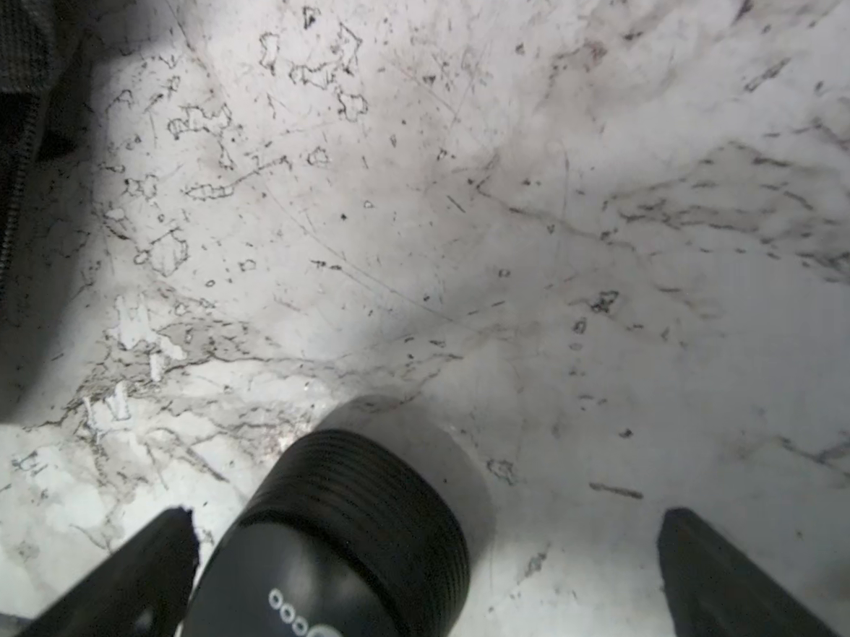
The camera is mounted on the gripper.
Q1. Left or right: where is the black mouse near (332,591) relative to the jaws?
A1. Left.

